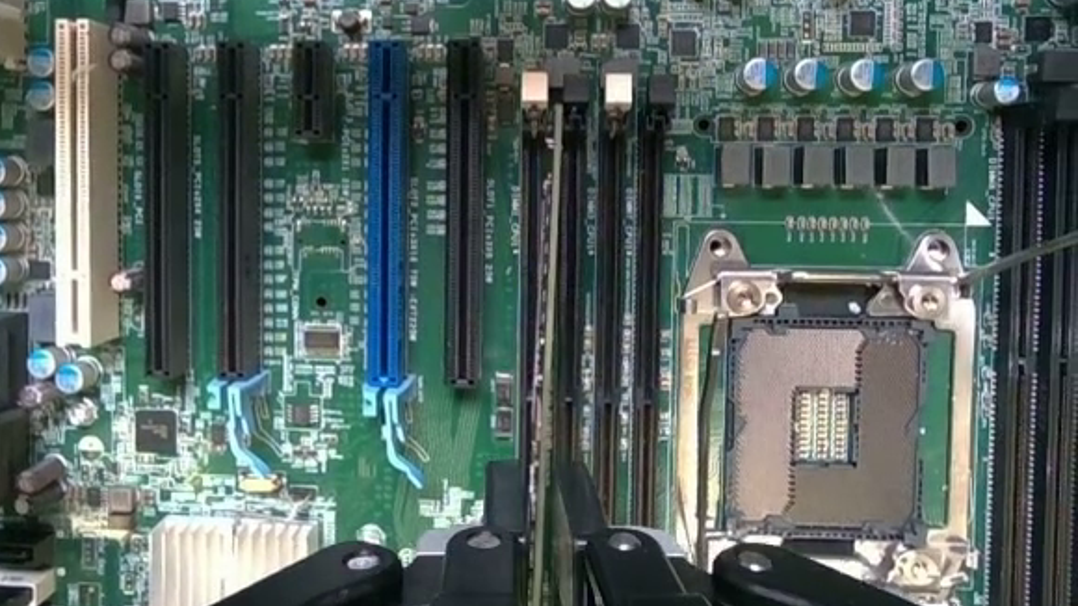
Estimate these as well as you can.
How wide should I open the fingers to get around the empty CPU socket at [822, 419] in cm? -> 4.9 centimeters
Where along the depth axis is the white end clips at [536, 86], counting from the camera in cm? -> 17.8 centimeters
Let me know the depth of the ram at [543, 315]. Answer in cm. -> 19.5 centimeters
